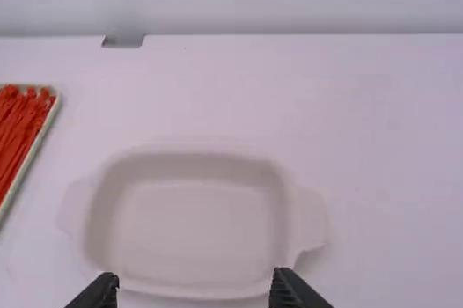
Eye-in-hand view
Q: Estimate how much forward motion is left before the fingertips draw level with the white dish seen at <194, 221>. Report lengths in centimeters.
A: about 21.2 centimeters
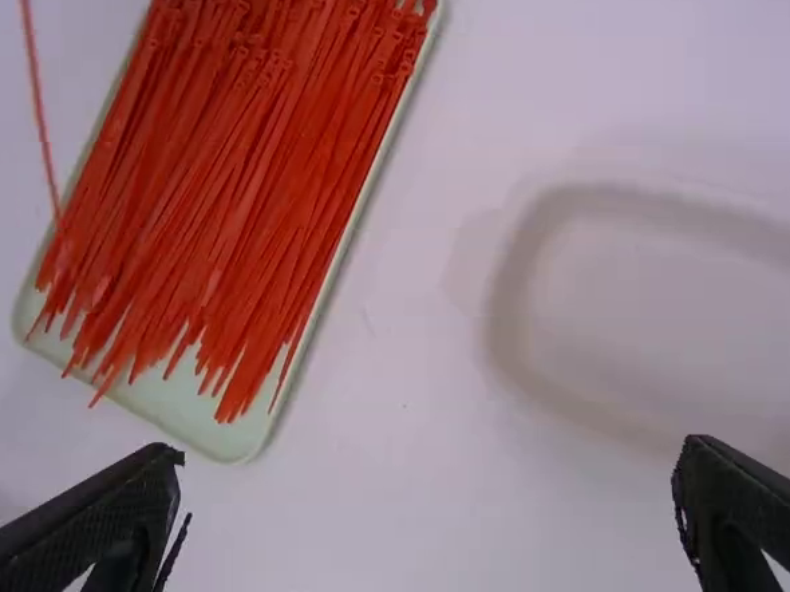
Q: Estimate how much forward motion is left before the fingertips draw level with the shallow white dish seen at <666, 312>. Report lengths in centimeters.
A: about 19.0 centimeters
